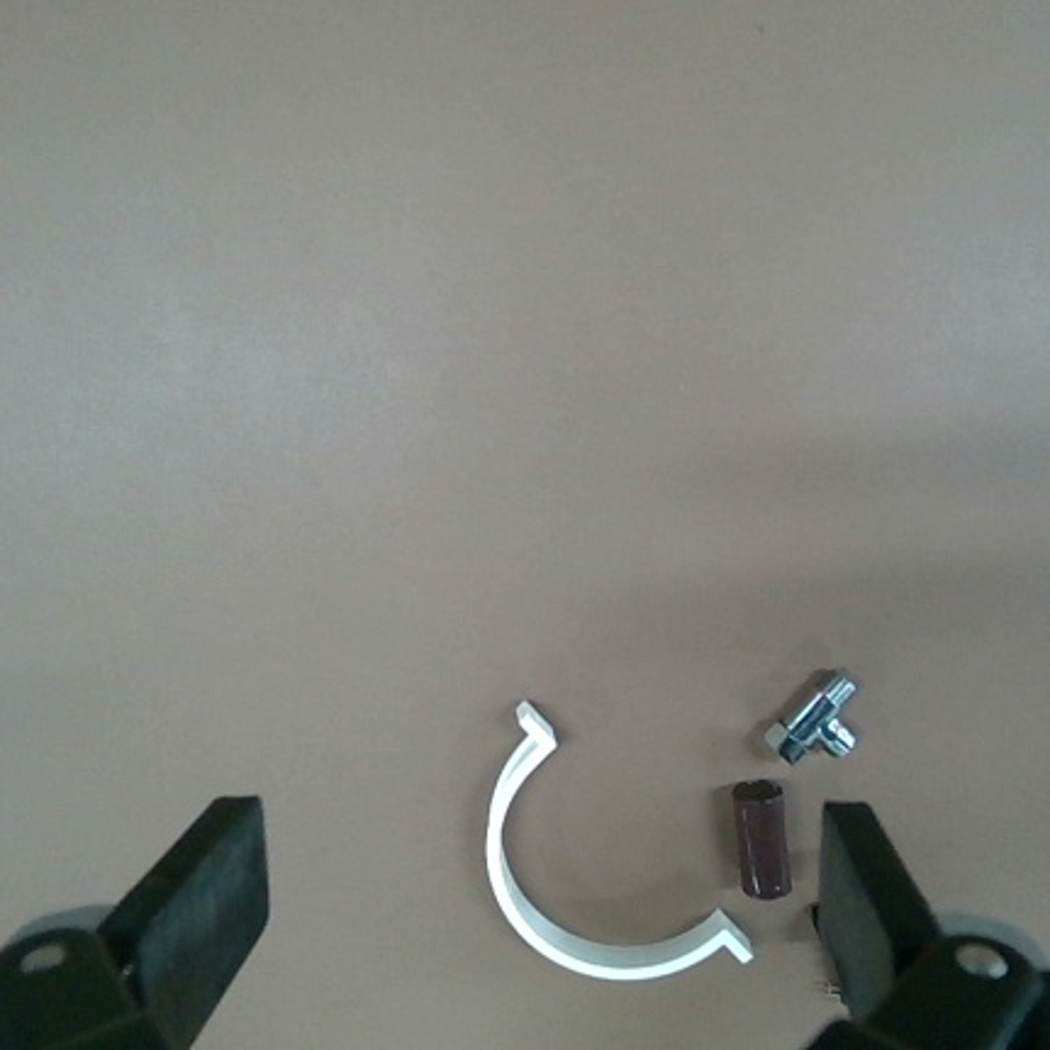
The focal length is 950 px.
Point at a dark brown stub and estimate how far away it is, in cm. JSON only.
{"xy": [758, 797], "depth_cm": 54.3}
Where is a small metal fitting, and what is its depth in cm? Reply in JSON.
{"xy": [814, 724], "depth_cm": 54.3}
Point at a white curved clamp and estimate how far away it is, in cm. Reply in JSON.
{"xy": [598, 961], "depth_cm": 54.9}
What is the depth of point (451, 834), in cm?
55.5
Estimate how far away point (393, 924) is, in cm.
55.8
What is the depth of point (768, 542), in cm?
55.0
